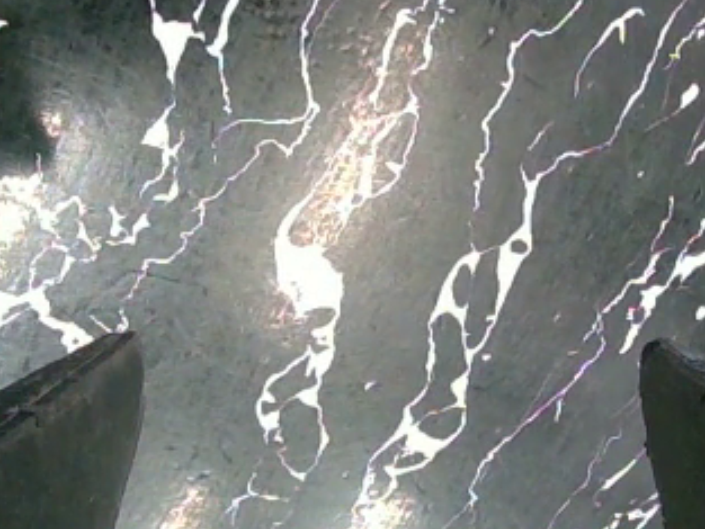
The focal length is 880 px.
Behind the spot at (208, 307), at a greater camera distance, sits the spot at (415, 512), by 8 cm.
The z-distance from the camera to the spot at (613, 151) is 24 cm.
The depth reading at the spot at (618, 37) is 22 cm.
